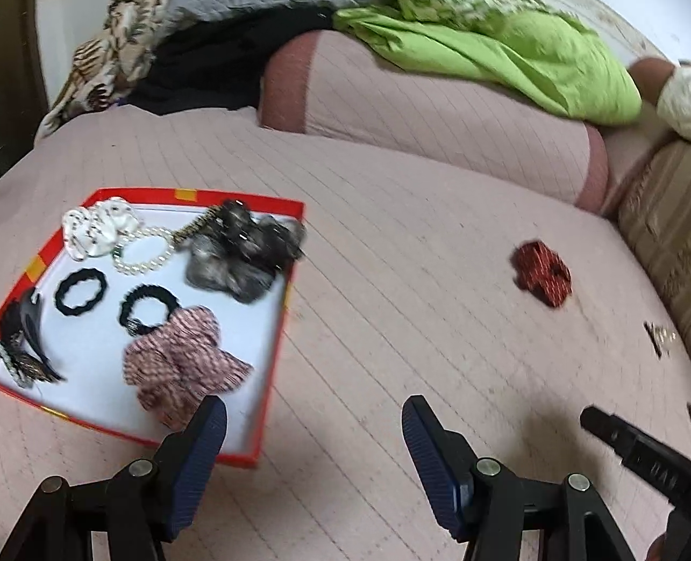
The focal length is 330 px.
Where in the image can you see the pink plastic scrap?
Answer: I can't find the pink plastic scrap in this picture.
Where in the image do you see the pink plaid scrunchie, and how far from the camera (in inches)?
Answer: (180, 357), 7.2 inches
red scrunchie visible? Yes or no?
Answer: yes
